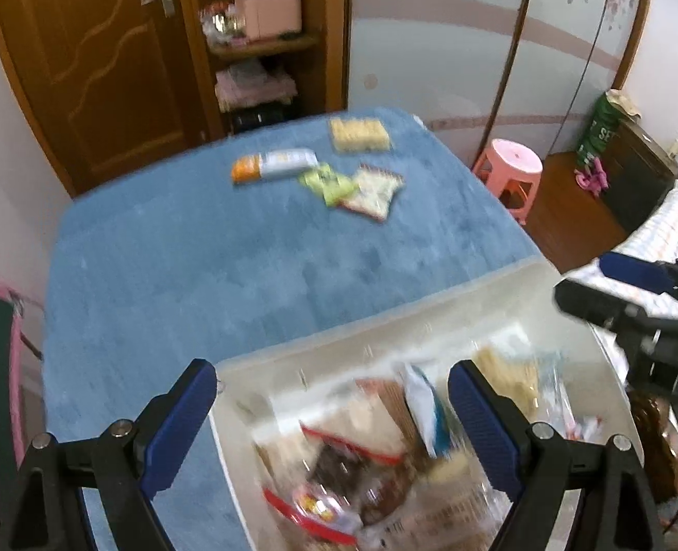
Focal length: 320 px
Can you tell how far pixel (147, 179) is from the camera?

424 millimetres

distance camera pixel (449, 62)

878 millimetres

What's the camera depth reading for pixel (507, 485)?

61 millimetres

